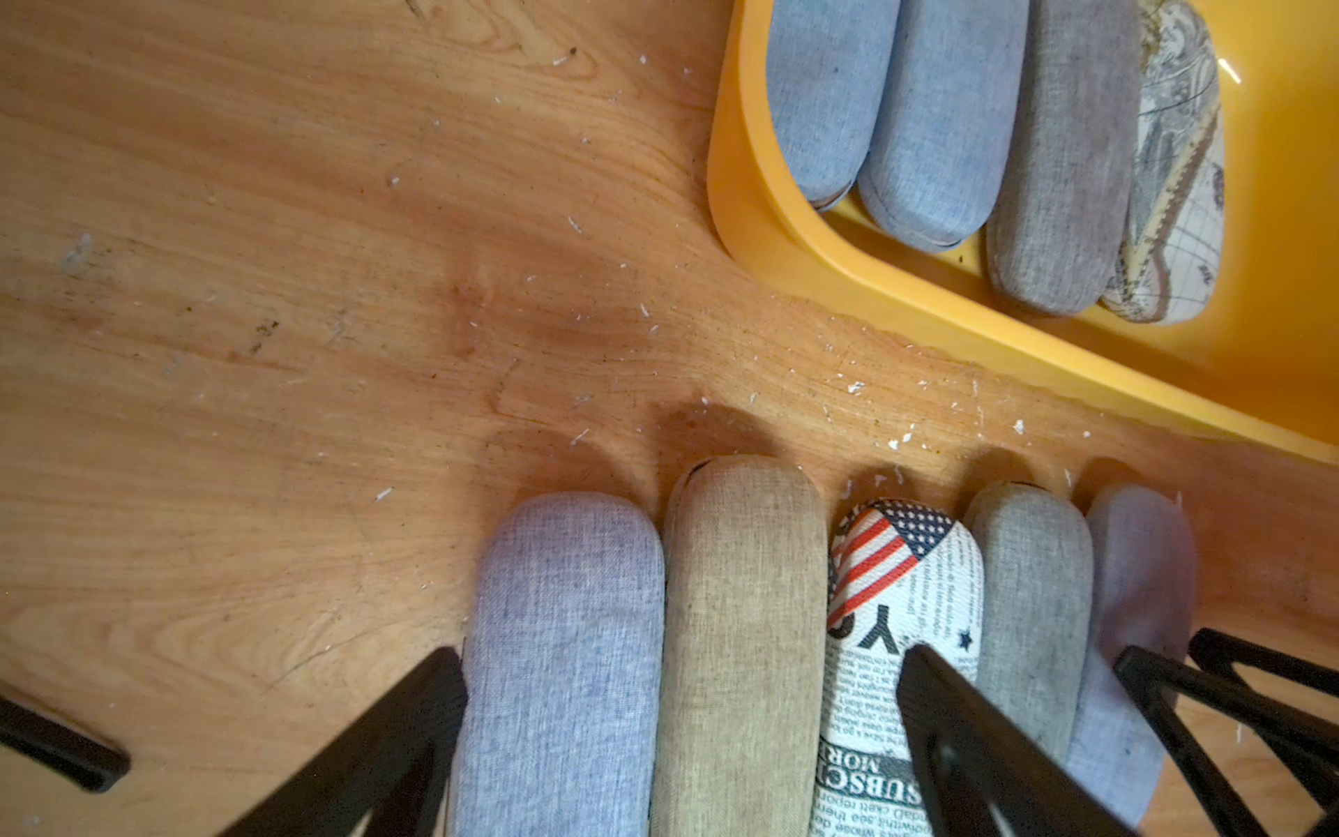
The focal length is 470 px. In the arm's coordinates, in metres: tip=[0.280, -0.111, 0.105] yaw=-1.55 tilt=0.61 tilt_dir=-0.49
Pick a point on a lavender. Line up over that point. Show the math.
Lavender: at (564, 652)
Where the gripper would land: (617, 585)
Offset right in the image ≈ -0.016 m
Offset up in the image ≈ -0.017 m
Image right, in the arm's axes = (cos(yaw), sin(yaw)) = (cos(-1.55), sin(-1.55)) = (0.021, -1.000)
Image up, in the arm's axes = (-sin(yaw), cos(yaw)) = (1.000, 0.021)
Move = offset right * image right + offset up * image up = -0.016 * (0.021, -1.000) + (-0.017) * (1.000, 0.021) = (-0.017, 0.016) m
Target = tip + move = (0.280, -0.111) + (-0.017, 0.016) = (0.263, -0.095) m
Length of the move = sqrt((-0.017)^2 + 0.016^2) = 0.023 m
Lined up before moving (within 0.02 m)? 0.023 >= 0.02, so no
